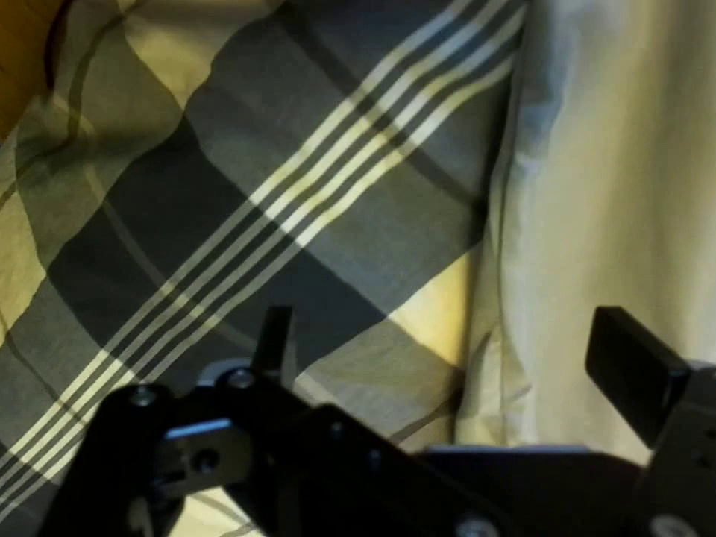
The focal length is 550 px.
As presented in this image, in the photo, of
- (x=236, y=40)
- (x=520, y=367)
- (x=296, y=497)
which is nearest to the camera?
(x=296, y=497)

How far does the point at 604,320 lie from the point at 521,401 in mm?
167

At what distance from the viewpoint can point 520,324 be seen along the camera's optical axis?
0.282 metres

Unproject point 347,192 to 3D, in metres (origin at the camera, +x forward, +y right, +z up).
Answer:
(0.268, -0.005, 0.037)

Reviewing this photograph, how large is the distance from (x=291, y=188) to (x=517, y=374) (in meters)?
0.155

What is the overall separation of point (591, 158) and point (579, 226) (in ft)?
0.105

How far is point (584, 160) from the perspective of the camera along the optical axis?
0.244 metres

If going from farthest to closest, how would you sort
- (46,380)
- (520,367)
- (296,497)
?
(46,380) > (520,367) > (296,497)

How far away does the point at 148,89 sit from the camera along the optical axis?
28.3cm

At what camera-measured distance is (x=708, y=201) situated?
24.4cm

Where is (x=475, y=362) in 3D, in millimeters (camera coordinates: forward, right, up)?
(297, 63, -50)

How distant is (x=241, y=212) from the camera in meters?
0.280

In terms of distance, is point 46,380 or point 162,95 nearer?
point 162,95

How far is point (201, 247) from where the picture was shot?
294mm

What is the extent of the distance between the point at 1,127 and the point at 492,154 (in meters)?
1.079

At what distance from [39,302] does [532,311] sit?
297 millimetres

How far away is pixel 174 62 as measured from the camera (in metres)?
0.270

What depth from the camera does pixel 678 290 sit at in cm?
27.0

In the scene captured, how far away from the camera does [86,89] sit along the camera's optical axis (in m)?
0.314

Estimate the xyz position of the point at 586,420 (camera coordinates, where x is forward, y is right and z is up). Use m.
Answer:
(0.319, 0.131, -0.087)

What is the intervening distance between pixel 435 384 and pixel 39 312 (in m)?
0.254

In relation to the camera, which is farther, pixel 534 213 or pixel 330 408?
pixel 534 213

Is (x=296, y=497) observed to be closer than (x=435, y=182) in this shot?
Yes
